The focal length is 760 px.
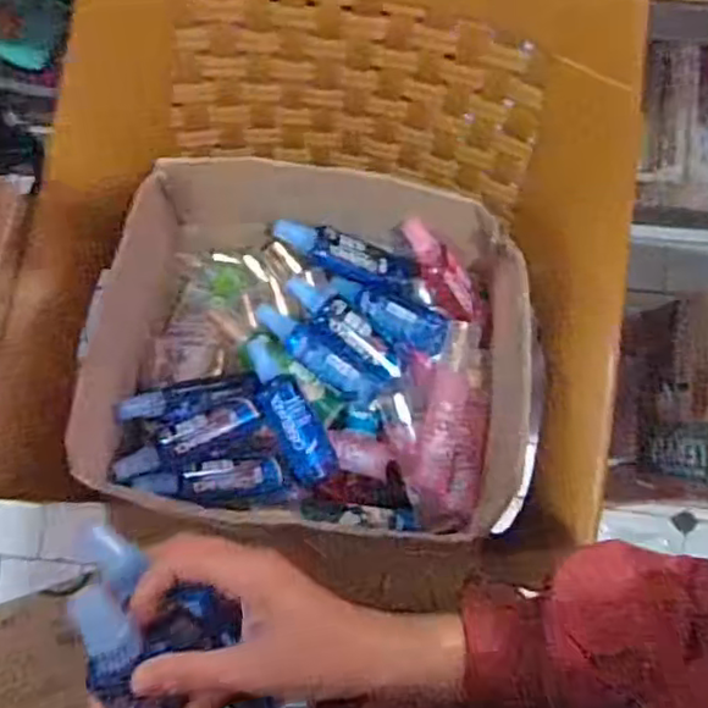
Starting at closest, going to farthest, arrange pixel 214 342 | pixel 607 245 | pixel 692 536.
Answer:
pixel 607 245, pixel 214 342, pixel 692 536

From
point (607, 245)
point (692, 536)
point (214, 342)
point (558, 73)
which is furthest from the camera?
point (692, 536)

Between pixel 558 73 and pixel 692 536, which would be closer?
pixel 558 73

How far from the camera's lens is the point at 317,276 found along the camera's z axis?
0.78 m

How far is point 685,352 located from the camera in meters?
0.78

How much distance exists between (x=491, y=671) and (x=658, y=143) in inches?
38.84

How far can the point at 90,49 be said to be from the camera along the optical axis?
2.101 ft

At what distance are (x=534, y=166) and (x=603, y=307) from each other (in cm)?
14.8

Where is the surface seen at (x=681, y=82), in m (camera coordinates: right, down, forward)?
(0.477, -0.395, 1.100)

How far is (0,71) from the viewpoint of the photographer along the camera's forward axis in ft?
3.72

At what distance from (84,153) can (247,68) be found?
17.3cm

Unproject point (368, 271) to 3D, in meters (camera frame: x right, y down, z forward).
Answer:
(0.014, -0.084, 0.767)

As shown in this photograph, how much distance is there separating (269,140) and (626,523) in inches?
37.21

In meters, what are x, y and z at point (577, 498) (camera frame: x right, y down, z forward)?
(0.218, 0.141, 0.734)

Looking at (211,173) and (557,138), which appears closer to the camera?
(557,138)

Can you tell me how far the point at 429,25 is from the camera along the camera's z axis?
613mm

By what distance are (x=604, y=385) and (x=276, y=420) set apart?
12.56 inches

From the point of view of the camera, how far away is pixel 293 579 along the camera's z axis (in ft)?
1.31

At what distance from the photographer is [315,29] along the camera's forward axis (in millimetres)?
630

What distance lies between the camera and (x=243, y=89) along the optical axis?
68.9 centimetres

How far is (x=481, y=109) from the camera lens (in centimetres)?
66.8

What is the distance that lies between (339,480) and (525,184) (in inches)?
13.18

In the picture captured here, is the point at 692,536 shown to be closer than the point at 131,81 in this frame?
No
